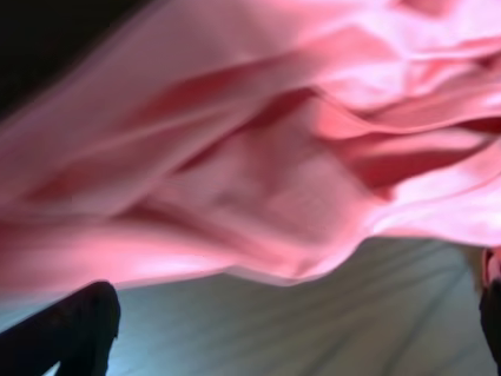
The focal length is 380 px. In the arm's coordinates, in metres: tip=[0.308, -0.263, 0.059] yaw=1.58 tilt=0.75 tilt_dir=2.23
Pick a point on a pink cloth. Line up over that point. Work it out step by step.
Pink cloth: at (343, 97)
Spot straight below the gripper: (196, 245)
Offset right in the picture: about 0.070 m
Offset up in the picture: about 0.063 m
Picture right, in the arm's axes = (cos(yaw), sin(yaw)) = (cos(1.58), sin(1.58)) = (-0.009, 1.000)
Picture up, in the arm's axes = (-sin(yaw), cos(yaw)) = (-1.000, -0.009)
Move = offset right * picture right + offset up * picture up = 0.070 * (-0.009, 1.000) + 0.063 * (-1.000, -0.009) = (-0.064, 0.069) m
Target = tip + move = (0.308, -0.263) + (-0.064, 0.069) = (0.244, -0.194) m
Distance to move = sqrt((-0.064)^2 + 0.069^2) = 0.094 m
Lined up already (within 0.02 m)? 0.094 >= 0.02, so no
